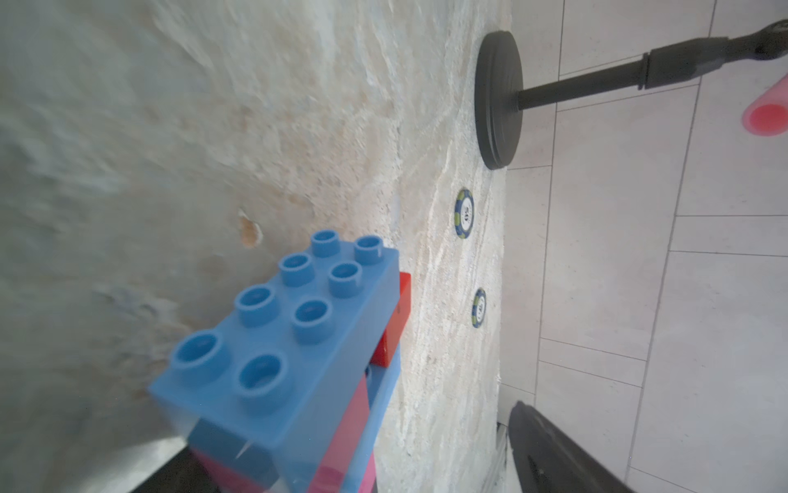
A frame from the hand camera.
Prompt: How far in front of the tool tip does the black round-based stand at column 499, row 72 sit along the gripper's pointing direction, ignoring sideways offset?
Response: 9.1 in.

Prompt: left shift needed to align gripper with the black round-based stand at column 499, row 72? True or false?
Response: False.

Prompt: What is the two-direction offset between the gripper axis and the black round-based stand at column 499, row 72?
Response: Right by 4.2 in, up by 4.5 in.

